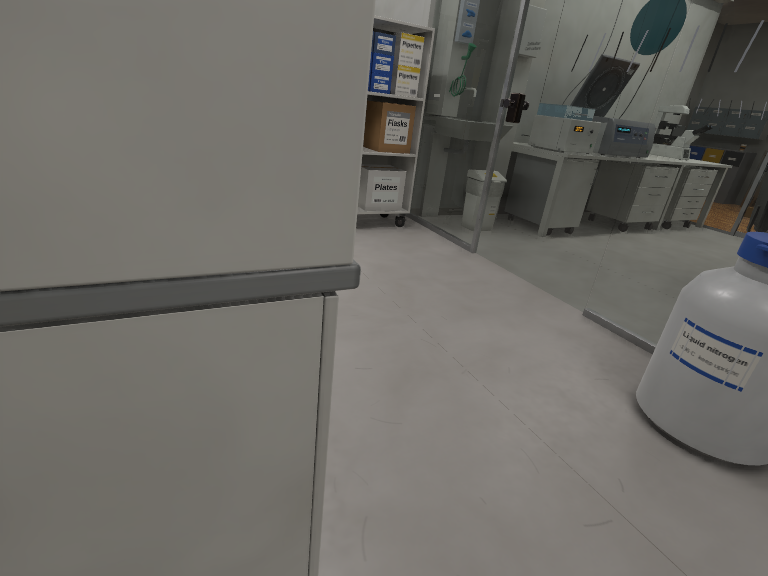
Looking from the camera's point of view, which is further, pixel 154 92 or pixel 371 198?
pixel 371 198

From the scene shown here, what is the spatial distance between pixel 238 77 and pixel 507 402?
1594 millimetres

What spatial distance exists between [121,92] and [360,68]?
173mm

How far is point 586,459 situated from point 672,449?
0.368 m

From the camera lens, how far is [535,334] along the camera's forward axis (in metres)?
2.197

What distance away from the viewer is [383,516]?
1141mm

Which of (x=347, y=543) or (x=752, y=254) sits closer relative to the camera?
(x=347, y=543)

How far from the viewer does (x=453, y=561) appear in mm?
1049

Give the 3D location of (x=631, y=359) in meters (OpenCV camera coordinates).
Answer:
(1.227, 0.354, 2.069)

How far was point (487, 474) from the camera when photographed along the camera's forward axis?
1.313 m

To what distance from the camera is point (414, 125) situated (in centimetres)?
349.7

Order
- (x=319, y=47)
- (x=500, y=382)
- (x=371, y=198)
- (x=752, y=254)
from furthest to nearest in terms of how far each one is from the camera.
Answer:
(x=371, y=198)
(x=500, y=382)
(x=752, y=254)
(x=319, y=47)

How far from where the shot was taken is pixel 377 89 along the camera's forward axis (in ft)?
10.377

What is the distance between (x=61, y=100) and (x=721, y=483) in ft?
6.231

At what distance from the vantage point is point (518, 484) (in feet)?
4.234

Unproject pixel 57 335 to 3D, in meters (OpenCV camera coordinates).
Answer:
(-0.249, 0.036, 0.318)

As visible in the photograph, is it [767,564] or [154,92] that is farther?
[767,564]

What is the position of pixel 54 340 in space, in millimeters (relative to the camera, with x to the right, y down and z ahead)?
(-252, 40, 319)

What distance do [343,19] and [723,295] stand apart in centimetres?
158.2

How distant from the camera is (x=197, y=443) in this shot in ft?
1.365

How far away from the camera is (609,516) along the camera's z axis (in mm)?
1221

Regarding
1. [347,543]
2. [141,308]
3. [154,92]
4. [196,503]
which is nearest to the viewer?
[154,92]

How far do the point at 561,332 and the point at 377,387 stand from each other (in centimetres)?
116.3
